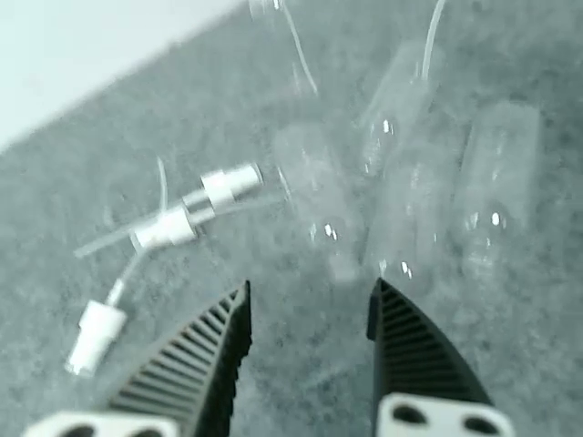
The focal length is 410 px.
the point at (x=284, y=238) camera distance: 21.3 cm
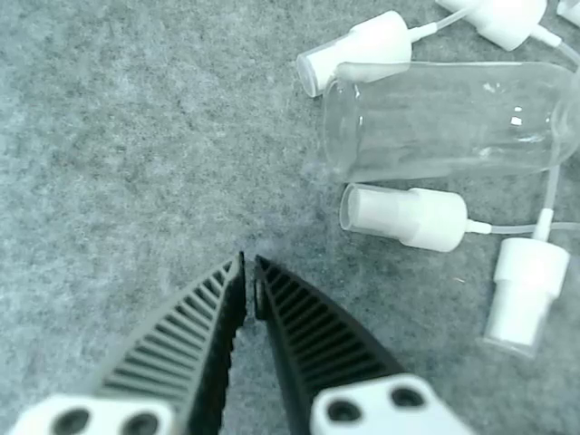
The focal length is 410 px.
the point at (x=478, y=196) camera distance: 17.5 cm
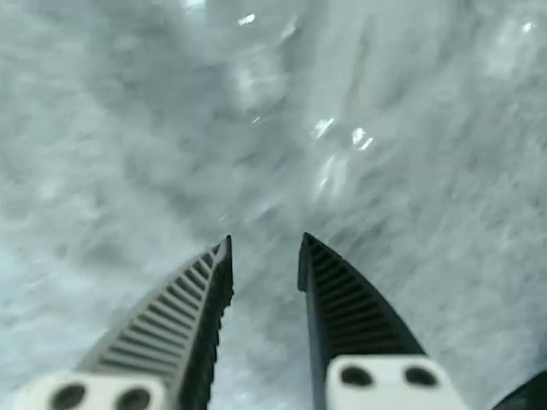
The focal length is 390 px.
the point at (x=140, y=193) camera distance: 15.1 cm
